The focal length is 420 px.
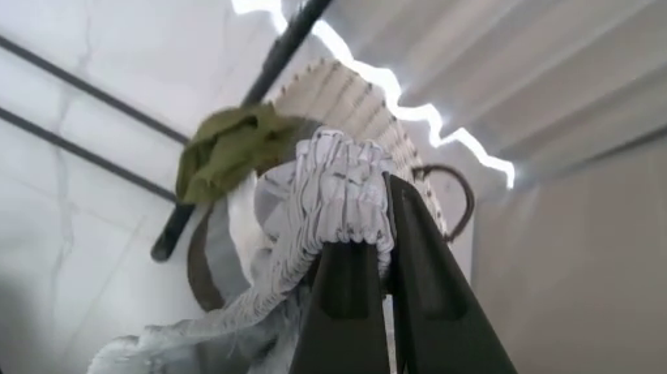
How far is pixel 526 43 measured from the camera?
1.154 metres

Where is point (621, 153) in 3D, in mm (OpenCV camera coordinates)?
(844, -99, 1207)

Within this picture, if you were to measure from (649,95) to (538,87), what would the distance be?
0.299 meters

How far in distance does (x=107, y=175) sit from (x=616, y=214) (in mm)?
1250

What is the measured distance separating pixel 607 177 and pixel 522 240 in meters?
0.291

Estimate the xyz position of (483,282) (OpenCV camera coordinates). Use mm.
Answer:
(466, 296, 1288)

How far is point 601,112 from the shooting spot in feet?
4.145

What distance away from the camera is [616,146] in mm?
1320

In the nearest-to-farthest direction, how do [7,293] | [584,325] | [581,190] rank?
[7,293], [584,325], [581,190]

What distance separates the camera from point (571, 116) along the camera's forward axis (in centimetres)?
130.7

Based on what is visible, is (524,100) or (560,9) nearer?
(560,9)

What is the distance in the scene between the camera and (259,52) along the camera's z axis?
1.226 metres

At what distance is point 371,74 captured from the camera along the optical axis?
4.608ft

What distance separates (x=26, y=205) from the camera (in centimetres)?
81.4

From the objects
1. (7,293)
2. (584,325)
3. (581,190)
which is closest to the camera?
(7,293)

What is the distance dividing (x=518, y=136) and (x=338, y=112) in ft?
2.883

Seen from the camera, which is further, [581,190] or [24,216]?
[581,190]

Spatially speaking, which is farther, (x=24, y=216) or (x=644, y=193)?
(x=644, y=193)

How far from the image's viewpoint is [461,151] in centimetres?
152.4

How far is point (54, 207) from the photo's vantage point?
0.834 m

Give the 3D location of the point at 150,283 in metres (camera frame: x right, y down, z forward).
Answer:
(-0.379, 0.201, 0.873)

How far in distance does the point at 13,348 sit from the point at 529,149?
1522 millimetres

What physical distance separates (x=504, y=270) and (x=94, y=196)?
43.65 inches
